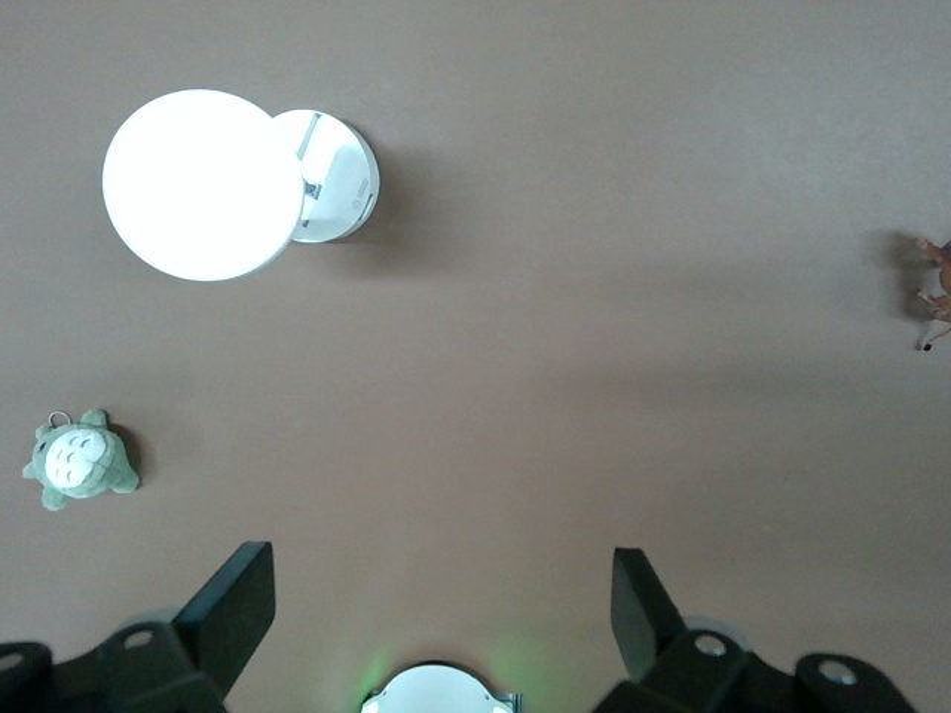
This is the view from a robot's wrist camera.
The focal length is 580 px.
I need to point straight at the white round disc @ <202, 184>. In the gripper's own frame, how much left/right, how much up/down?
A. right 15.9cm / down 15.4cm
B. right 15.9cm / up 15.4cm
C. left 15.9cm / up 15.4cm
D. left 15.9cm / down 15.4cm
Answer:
C
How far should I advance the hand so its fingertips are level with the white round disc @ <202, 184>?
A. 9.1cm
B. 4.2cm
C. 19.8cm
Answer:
C
